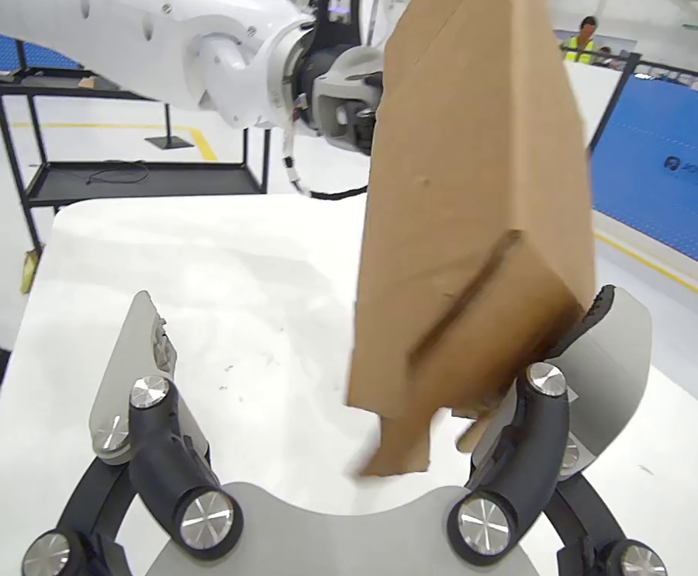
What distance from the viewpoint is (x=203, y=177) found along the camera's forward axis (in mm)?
1384

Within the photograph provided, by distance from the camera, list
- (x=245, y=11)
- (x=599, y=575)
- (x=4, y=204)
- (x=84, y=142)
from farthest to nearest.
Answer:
(x=84, y=142) > (x=4, y=204) > (x=245, y=11) > (x=599, y=575)

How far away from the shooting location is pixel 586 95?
2.354 m

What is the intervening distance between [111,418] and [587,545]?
4.04 inches

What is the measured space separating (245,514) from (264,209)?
0.542 m

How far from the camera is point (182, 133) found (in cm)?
278.8

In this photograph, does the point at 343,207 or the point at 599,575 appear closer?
the point at 599,575

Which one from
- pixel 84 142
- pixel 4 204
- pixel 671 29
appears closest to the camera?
pixel 4 204

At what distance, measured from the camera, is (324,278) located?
1.453 feet

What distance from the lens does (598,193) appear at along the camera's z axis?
2437 mm

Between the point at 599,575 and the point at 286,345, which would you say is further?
the point at 286,345

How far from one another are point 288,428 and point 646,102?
2.862m

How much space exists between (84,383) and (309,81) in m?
0.272

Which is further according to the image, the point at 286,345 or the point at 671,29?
the point at 671,29

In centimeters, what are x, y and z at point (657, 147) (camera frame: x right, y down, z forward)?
(185.5, -83.8, 210.8)

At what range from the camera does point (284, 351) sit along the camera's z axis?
341 mm

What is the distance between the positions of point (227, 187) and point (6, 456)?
1.207 meters

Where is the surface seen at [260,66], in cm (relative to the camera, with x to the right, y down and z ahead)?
(-6.9, -16.1, 26.9)

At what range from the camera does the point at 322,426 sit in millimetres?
285

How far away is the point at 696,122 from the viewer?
1.924 meters

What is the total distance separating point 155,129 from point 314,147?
46.62 inches

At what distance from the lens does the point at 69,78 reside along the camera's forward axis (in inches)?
45.97

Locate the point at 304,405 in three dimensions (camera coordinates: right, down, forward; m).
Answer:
(-0.039, 0.093, 0.297)
